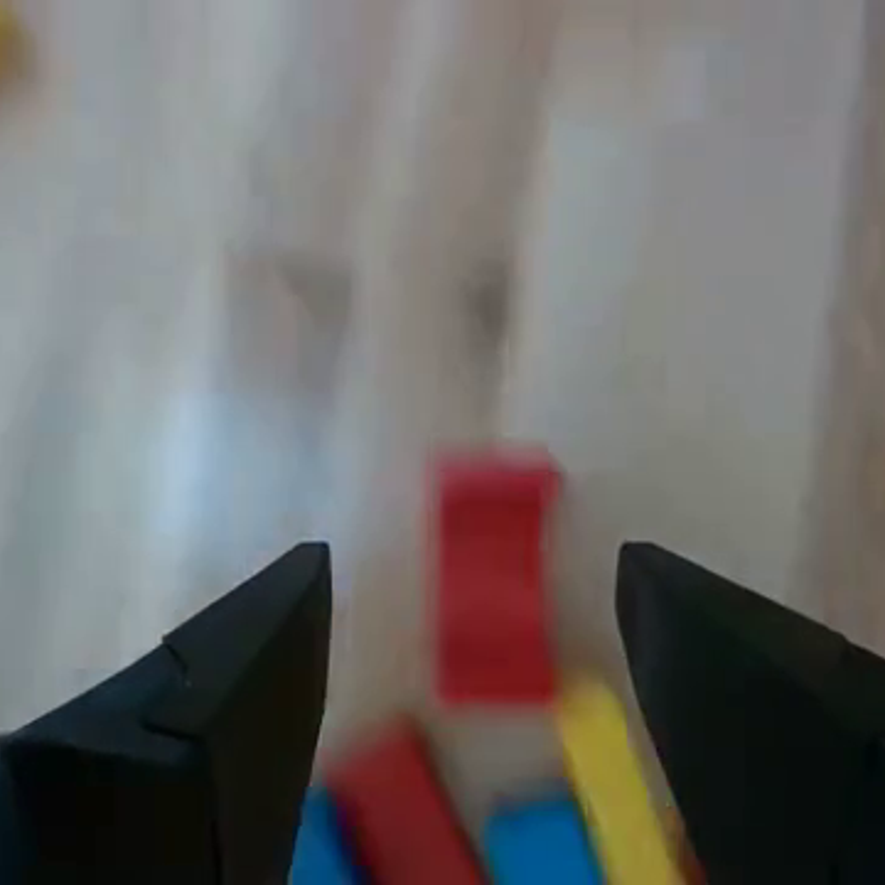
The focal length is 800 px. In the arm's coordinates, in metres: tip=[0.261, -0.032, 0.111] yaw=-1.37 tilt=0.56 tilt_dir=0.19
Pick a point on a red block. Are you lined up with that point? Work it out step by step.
Red block: at (495, 578)
Going straight down, the gripper lands at: (438, 605)
Error right in the picture ≈ 0.015 m
Error up in the picture ≈ 0.006 m
Picture right, in the arm's axes = (cos(yaw), sin(yaw)) = (cos(-1.37), sin(-1.37)) = (0.199, -0.980)
Picture up, in the arm's axes = (-sin(yaw), cos(yaw)) = (0.980, 0.199)
Move = error right · picture right + error up · picture up = 0.015 · (0.199, -0.980) + 0.006 · (0.980, 0.199) = (0.009, -0.014) m
Target = tip + move = (0.261, -0.032) + (0.009, -0.014) = (0.270, -0.046) m
Length of the move = √(0.009² + (-0.014)²) = 0.017 m
Lined up (within 0.02 m)? 0.017 < 0.02, so yes
